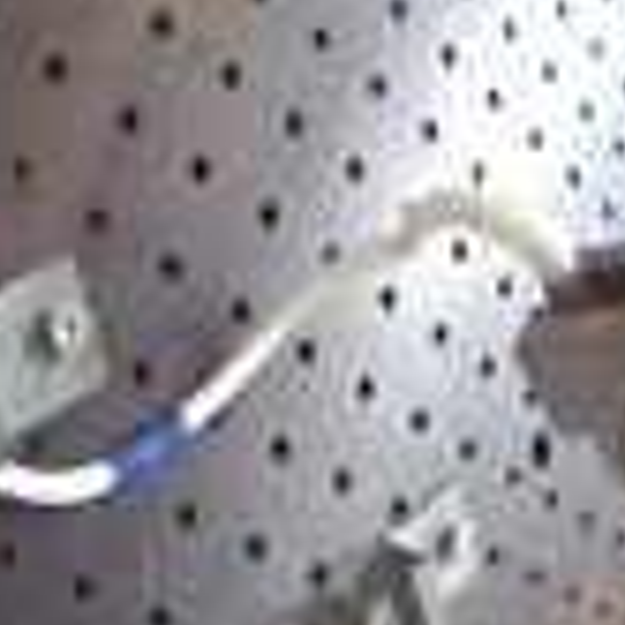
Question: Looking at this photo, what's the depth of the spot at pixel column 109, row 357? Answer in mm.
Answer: 223 mm

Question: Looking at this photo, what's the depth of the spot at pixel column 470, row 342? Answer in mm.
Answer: 291 mm

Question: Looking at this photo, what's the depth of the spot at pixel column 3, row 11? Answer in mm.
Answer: 207 mm

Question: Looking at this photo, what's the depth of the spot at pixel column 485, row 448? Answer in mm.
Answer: 295 mm

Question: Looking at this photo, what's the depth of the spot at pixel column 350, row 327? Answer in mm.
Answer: 264 mm

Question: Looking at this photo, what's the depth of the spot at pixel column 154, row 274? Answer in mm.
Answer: 230 mm

